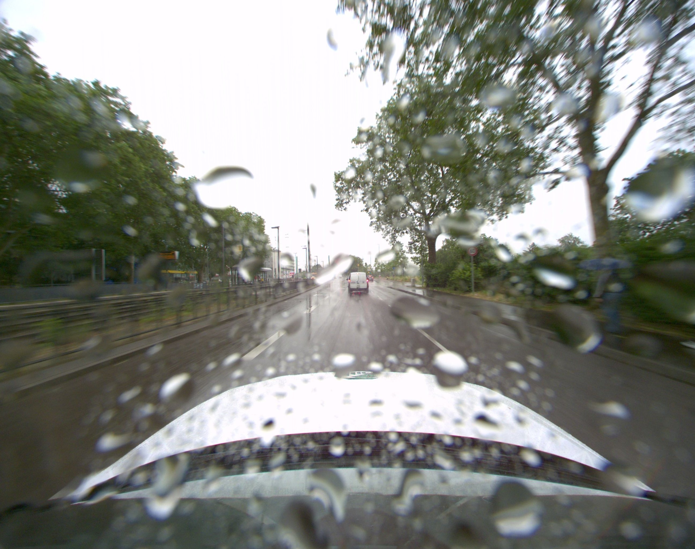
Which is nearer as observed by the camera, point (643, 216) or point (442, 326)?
point (442, 326)

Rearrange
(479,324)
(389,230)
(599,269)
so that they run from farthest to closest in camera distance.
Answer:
(389,230) → (479,324) → (599,269)

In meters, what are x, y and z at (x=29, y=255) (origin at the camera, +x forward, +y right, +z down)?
(36.04, -44.79, -2.36)

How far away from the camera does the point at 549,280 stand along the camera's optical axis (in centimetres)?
1003

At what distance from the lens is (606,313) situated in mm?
6139

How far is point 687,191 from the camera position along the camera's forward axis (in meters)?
27.5

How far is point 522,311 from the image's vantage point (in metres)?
9.43

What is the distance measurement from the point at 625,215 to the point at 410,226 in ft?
91.3

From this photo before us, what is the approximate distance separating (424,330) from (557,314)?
5.33 metres

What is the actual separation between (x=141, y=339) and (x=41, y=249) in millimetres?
50042

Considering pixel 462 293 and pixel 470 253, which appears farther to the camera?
pixel 462 293

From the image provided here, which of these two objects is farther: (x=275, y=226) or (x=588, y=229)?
(x=275, y=226)

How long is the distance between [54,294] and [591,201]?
2585 cm

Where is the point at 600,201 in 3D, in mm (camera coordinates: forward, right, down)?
(7971, 7609, -2171)

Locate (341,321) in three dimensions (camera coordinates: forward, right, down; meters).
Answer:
(8.69, -0.36, 1.59)

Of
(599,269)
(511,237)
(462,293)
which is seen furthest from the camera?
(462,293)

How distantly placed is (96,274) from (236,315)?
27905 millimetres

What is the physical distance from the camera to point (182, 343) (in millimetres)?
6088

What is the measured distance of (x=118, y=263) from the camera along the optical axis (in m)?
52.4

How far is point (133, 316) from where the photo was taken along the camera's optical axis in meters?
5.75

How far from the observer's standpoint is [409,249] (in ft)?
99.4

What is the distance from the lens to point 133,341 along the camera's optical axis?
5.69 metres

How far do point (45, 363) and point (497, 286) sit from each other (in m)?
17.0
